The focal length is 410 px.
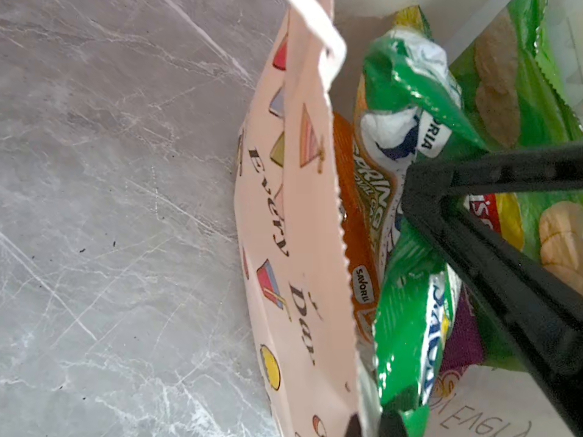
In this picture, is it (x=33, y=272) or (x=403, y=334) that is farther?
(x=33, y=272)

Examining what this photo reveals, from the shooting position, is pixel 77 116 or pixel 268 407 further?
pixel 77 116

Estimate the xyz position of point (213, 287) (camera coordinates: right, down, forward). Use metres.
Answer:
(-0.057, 0.049, 0.341)

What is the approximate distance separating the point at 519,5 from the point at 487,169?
10.6cm

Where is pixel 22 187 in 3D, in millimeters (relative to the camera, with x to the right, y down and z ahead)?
(-186, -22, 341)

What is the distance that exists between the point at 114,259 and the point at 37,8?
200 mm

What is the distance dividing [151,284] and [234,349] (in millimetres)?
76

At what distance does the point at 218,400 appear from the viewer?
0.325 metres

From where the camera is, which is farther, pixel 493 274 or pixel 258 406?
pixel 258 406

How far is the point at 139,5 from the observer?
382mm

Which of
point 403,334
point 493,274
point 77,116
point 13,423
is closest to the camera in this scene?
point 493,274

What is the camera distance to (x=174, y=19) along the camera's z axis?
384 mm

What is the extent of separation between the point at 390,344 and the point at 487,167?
0.060m

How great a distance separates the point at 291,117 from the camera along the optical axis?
11.6 centimetres

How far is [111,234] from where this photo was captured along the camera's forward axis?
1.119 ft

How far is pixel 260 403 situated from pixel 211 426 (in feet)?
0.117

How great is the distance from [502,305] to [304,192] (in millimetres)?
59

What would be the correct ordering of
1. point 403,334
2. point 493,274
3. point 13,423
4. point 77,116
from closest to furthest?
1. point 493,274
2. point 403,334
3. point 13,423
4. point 77,116

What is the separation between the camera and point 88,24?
0.373m

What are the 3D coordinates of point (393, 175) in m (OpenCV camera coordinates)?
(0.036, -0.014, 0.140)

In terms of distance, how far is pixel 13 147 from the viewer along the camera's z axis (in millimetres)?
346

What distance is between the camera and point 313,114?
3.85 inches

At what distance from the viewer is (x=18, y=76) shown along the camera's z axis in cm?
35.7
